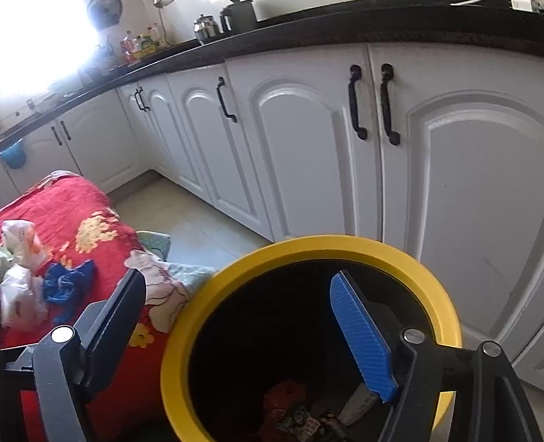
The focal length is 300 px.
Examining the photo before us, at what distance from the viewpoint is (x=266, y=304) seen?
0.36m

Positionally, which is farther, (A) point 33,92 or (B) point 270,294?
(A) point 33,92

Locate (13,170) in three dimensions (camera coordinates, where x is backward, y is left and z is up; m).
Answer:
(-1.195, 1.455, 0.259)

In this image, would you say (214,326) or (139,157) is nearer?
(214,326)

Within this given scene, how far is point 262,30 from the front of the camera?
46.2 cm

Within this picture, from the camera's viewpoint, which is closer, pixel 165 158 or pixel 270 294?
pixel 270 294

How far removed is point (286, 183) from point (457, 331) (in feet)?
1.92

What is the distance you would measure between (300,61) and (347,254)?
0.36 m

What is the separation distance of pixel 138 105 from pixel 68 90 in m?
0.92

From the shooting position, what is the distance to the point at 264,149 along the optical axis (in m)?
0.73

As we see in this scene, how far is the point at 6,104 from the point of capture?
1.37 meters

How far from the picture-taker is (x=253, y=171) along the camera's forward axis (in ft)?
2.74

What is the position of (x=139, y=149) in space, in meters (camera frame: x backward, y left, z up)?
(-1.709, 0.833, 0.448)

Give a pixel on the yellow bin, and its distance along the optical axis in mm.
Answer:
(430,283), 254 mm

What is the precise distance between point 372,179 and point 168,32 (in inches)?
77.12

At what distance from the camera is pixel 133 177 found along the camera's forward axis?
1.76 metres

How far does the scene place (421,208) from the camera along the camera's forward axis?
0.47m

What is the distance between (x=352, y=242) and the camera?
328 millimetres

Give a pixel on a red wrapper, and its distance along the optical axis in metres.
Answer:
[282,402], 0.386 metres
